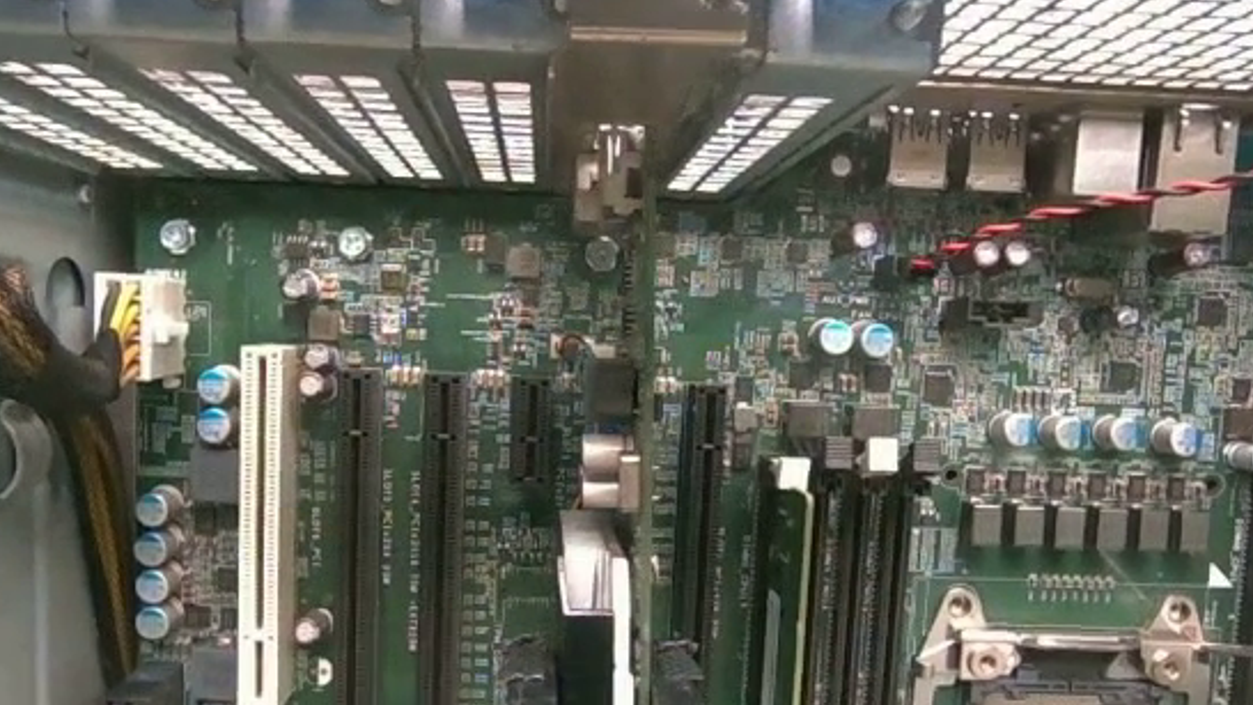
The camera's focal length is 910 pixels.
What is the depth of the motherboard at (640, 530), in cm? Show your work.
Physical size ≈ 27.3 cm
Edges: (137, 563), (1250, 492)
Size in the image = sqrt((1250 - 137)^2 + (563 - 492)^2) = 1115 px
Depth = focal length * physical size / size in the image = 910 * 27.3 / 1115 = 22.3 cm
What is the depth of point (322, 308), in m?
0.214
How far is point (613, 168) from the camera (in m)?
0.171
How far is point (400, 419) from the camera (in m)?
0.217
